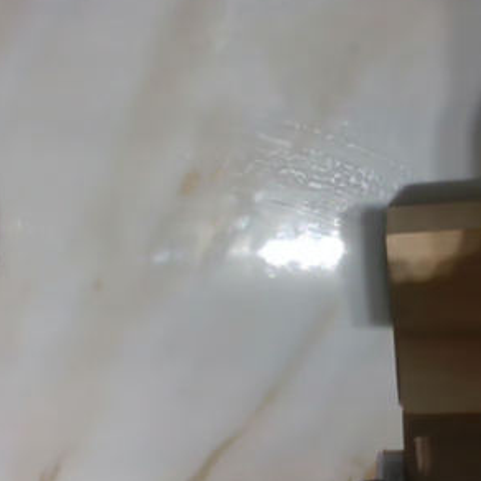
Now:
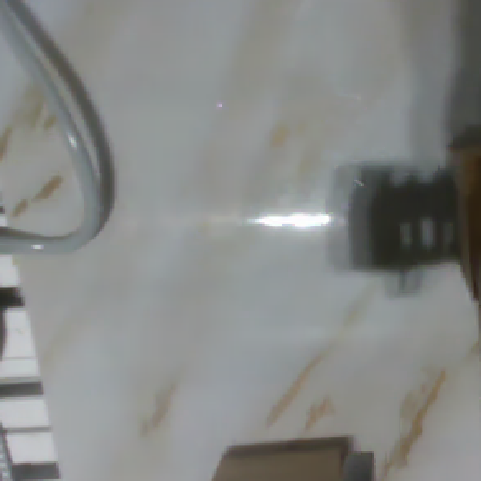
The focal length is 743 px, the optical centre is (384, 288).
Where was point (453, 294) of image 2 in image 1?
[387, 374]
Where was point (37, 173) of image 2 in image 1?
out of view
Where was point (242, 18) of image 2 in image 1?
[147, 46]
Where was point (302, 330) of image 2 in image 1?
[211, 409]
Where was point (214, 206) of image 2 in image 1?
[111, 262]
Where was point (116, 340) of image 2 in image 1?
out of view
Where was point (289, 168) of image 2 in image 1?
[199, 222]
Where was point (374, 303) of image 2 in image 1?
[297, 382]
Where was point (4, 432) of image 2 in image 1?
out of view
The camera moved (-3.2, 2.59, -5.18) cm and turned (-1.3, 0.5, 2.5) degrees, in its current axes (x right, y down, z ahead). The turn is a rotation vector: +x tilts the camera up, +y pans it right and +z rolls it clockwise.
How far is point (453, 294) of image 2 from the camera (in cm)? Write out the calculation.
Match in image 1: (387, 374)
Lens distortion: small
With the camera's turn undone = (387, 374) rotated by (1.3, -0.5, -2.5) degrees = (384, 357)
Disparity in x = 384 - 453 = -69 px
Pixels from centre = 384 - 384 = 0 px
Depth = (focal length · move right - pixels from centre · move ahead) / disparity = (743 · (-3.2) - 0 · (-5.18)) / (-69) = (-2377.6 - 0) / (-69) = -2377.6 / (-69) = 34.5 cm
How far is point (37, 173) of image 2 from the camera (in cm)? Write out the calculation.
Match in image 1: out of view, so can't triangulate
Estimated depth ≈ 33.8 cm
